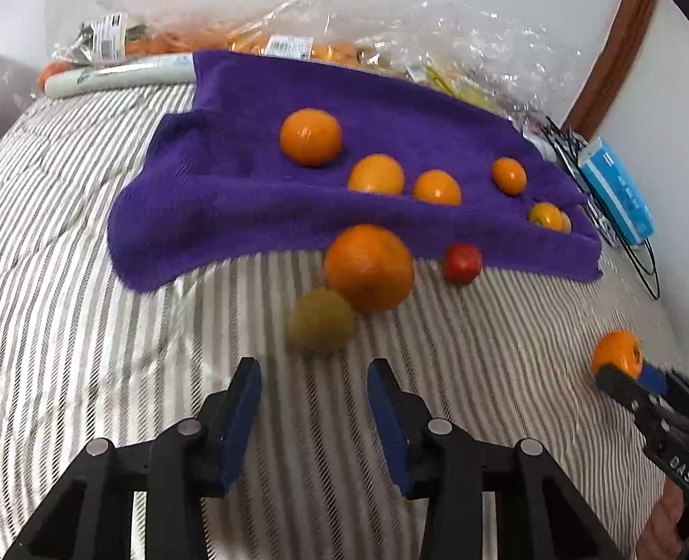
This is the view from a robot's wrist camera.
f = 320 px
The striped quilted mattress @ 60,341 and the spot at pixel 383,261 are 6.1 inches apart.
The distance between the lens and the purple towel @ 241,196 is 5.0 inches.
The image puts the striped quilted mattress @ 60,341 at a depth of 3.9 inches.
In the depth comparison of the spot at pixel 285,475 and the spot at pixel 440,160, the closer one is the spot at pixel 285,475.
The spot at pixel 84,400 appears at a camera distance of 3.6 inches.
